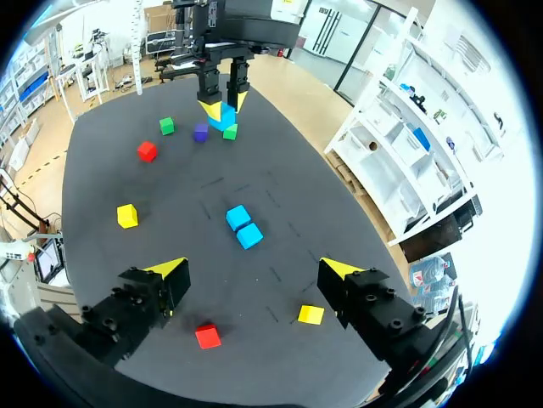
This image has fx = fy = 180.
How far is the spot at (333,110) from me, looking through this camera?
~233.7 cm
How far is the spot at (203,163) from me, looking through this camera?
~36.9 cm
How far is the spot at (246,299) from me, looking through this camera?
~25.9 cm
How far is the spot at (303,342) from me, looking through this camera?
~23.6 cm
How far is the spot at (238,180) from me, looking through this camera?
~37.0 cm
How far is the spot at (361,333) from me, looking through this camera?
~4.6 cm
